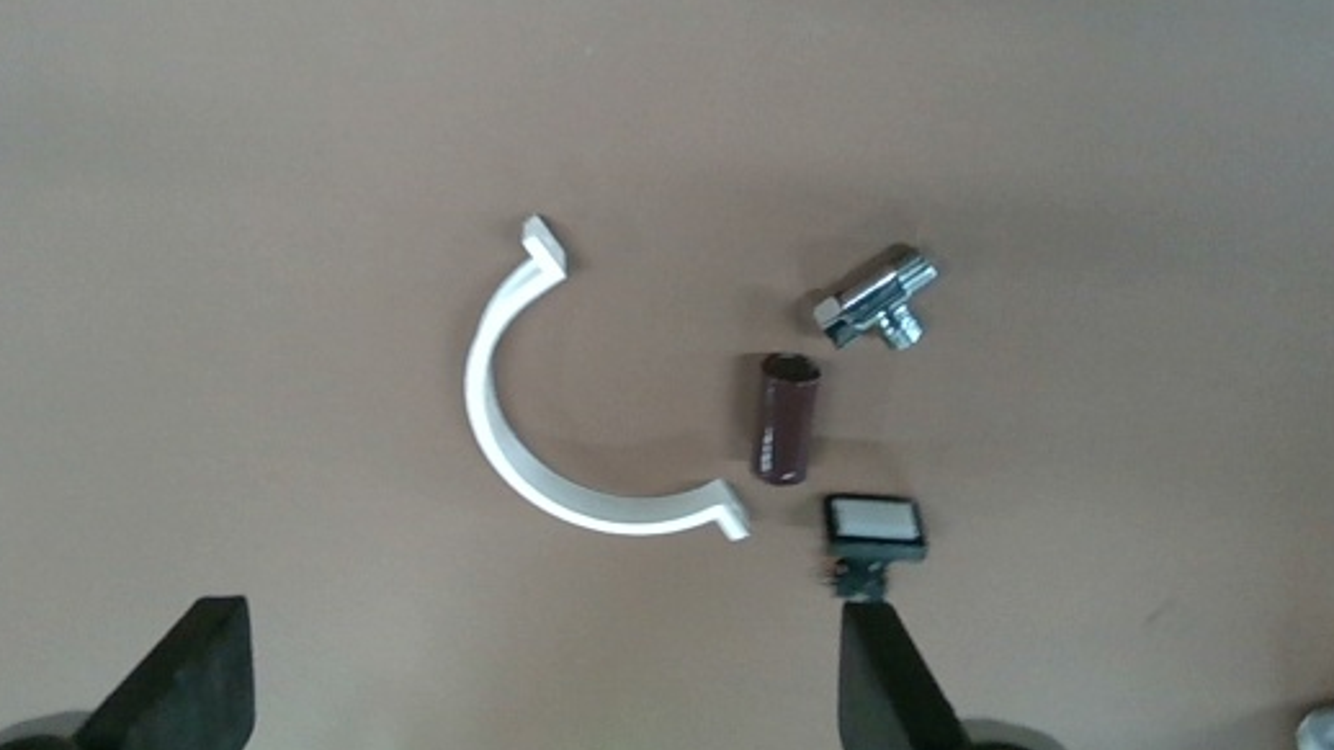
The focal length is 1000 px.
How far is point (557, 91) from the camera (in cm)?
45.6
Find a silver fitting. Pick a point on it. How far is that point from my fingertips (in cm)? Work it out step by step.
Where the fingertips would meet: pixel (545, 656), depth ≈ 16.4 cm
Silver fitting: pixel (871, 305), depth ≈ 47.1 cm
Forward = object depth − fingertip depth = 47.1 − 16.4 = 30.7 cm
Right of the fingertips ≈ 13.4 cm
Down from the fingertips ≈ -5.0 cm
Distance = √(forward² + right² + down²) = √(30.7² + 13.4² + (-5.0)²) = 33.9 cm
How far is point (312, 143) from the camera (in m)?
0.473
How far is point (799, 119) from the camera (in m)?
0.454
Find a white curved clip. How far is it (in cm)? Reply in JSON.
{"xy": [596, 511], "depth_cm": 52.8}
